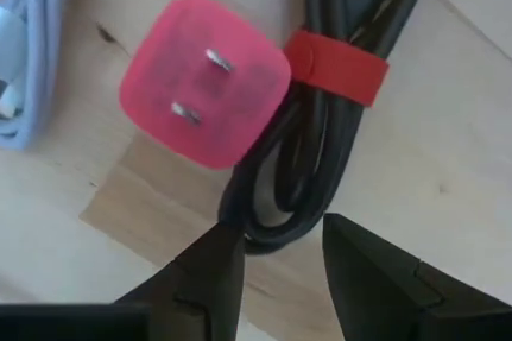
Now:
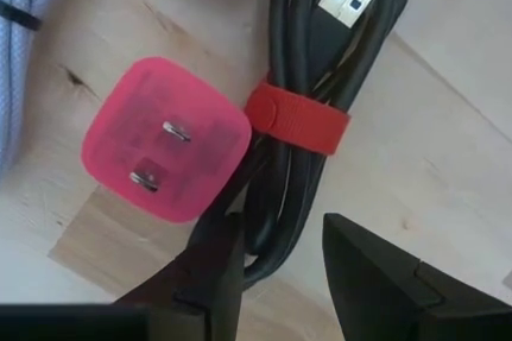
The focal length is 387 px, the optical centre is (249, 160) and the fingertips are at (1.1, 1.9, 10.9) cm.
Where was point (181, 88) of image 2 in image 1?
[220, 25]
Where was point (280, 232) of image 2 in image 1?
[316, 185]
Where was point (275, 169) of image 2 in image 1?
[311, 121]
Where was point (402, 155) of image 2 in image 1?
[439, 113]
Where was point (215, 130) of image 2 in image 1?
[254, 69]
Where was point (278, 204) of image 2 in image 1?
[315, 156]
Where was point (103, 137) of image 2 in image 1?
[143, 73]
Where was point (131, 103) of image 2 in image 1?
[169, 41]
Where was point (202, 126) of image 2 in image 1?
[241, 64]
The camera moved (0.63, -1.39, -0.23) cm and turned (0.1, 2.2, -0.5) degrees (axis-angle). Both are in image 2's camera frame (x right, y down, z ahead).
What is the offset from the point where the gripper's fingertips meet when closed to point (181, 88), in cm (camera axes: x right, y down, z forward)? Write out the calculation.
In image 1: (220, 25)
Lens distortion: small
Without the rotation = (220, 25) rotated by (-0.1, -2.2, 0.5) degrees = (206, 25)
Disparity in y = 25 - 88 = -63 px
Pixels from centre = 25 - 160 = -135 px
Depth = (focal length * move down - pixels from centre * move ahead) / disparity = (387 * (-1.39) - (-135) * (-0.23)) / (-63) = (-537.93 - 31.05) / (-63) = -568.98 / (-63) = 9.0 cm
Right of the camera = (x - centre x) * depth / focal length = (181 - 249) * 9.0 / 387 = -1.6 cm
Down from the camera = (y - centre y) * depth / focal length = (88 - 160) * 9.0 / 387 = -1.7 cm
From the fingertips = (right, down, depth) - fingertips = (-1.6, -1.7, 9.0) - (1.1, 1.9, 10.9) = (-2.7, -3.6, -1.9) cm
Would closing now pinch that exact spot? no
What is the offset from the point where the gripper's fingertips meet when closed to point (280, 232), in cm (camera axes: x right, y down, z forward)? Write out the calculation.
In image 1: (316, 185)
Lens distortion: small
Without the rotation = (316, 185) rotated by (-0.1, -2.2, 0.5) degrees = (301, 186)
Disparity in y = 186 - 232 = -46 px
Pixels from centre = 186 - 160 = 26 px
Depth = (focal length * move down - pixels from centre * move ahead) / disparity = (387 * (-1.39) - 26 * (-0.23)) / (-46) = (-537.93 - (-5.98)) / (-46) = -531.95 / (-46) = 11.6 cm
Right of the camera = (x - centre x) * depth / focal length = (280 - 249) * 11.6 / 387 = 0.9 cm
Down from the camera = (y - centre y) * depth / focal length = (232 - 160) * 11.6 / 387 = 2.2 cm
From the fingertips = (right, down, depth) - fingertips = (0.9, 2.2, 11.6) - (1.1, 1.9, 10.9) = (-0.2, 0.3, 0.7) cm
Would closing now pinch that exact spot? maybe
